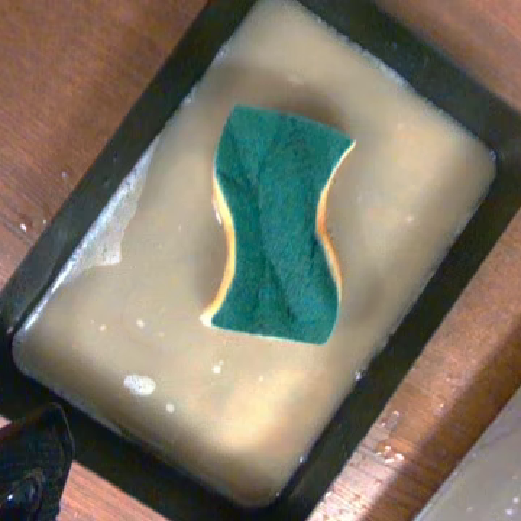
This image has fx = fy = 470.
After going 10 cm forward, am I still short of the sponge at pixel (282, 152)?
[a] No
[b] Yes
b
What side-to-side motion aligns the claw with the sponge at pixel (282, 152)?
1.1 cm left
To line the tool tip up with the sponge at pixel (282, 152), do you move up or down in the image?
[a] down
[b] up
b
how much left or right till im lined up with the small black tray at pixel (151, 479)
[a] 8.1 cm left
[b] 8.1 cm right
a
To center the gripper's aim on the small black tray at pixel (151, 479), which vertical direction in the camera picture?
[a] down
[b] up
a
how far forward along the gripper's pointing direction is the small black tray at pixel (151, 479) relative to the finger tips
[a] 22.0 cm
[b] 10.1 cm
[c] 4.6 cm
b
